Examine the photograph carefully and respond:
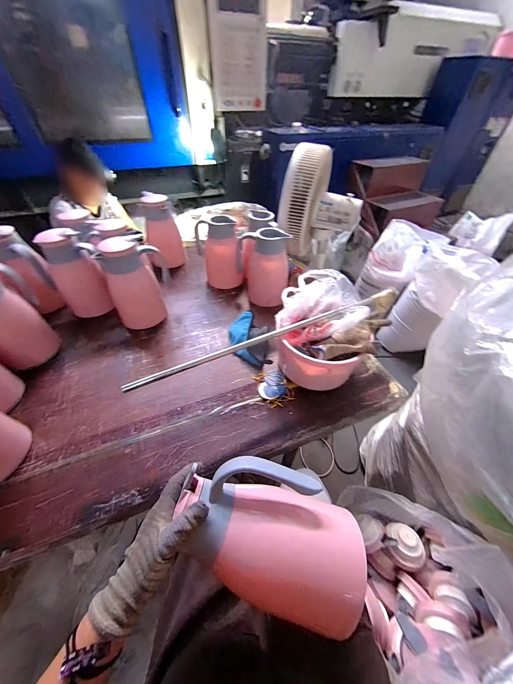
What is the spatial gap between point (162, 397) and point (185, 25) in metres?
1.93

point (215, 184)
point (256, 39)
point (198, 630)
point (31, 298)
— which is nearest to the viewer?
point (198, 630)

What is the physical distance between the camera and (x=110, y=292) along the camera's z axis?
2.247 ft

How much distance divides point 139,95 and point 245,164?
842 millimetres

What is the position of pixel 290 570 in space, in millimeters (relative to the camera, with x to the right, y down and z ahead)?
(46, 310, 327)

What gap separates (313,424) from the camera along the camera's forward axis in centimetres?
55.8

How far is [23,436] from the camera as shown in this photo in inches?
20.23

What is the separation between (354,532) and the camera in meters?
0.33

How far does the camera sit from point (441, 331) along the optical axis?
594 mm

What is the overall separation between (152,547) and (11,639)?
0.90 meters

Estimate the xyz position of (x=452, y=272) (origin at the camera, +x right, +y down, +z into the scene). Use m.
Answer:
(1.040, -0.368, 1.281)

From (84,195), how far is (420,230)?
6.889 feet

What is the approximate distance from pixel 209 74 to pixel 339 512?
2.17 metres

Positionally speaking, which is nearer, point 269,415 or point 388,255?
point 269,415

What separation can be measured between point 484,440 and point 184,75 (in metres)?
2.14

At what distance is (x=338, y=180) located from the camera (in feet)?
7.67

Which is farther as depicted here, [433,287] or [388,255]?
[388,255]

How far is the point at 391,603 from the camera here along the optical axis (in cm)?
50.8

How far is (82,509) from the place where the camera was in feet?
1.43

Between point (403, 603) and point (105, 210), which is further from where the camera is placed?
point (105, 210)

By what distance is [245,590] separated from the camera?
0.32m

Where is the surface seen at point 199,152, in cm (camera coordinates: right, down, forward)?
(-40.6, -134.5, 171.5)

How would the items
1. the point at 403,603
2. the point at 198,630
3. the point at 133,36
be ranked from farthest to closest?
the point at 133,36 > the point at 403,603 > the point at 198,630
